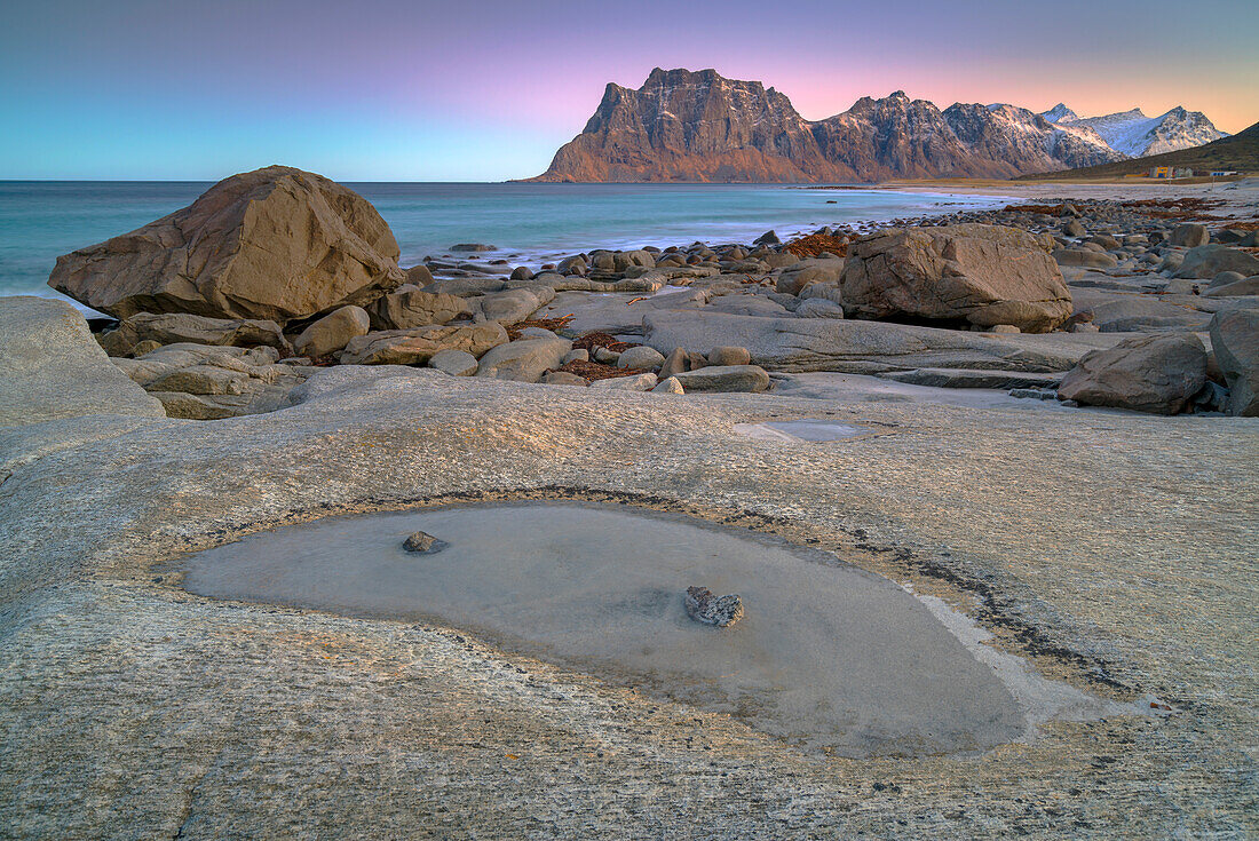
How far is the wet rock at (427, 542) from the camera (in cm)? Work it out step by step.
Endpoints: (401, 543), (448, 543)
Real size ≈ 14.7 cm
Size in pixels = 448 − 401 = 47 px
Focal length ≈ 730 px
Depth = focal length × real size ÷ size in pixels = 730 × 14.7 ÷ 47 = 228.3 cm
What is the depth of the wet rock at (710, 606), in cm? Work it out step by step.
Endpoints: (684, 600), (743, 614)
Real size ≈ 15.7 cm
Size in pixels = √((743 − 684)² + (614 − 600)²) = 61 px
Depth = focal length × real size ÷ size in pixels = 730 × 15.7 ÷ 61 = 187.9 cm
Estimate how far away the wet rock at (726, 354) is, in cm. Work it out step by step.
Endpoints: (707, 356), (750, 355)
Real size ≈ 34.8 cm
Size in pixels = √((750 − 707)² + (356 − 355)²) = 43 px
Depth = focal length × real size ÷ size in pixels = 730 × 34.8 ÷ 43 = 590.8 cm
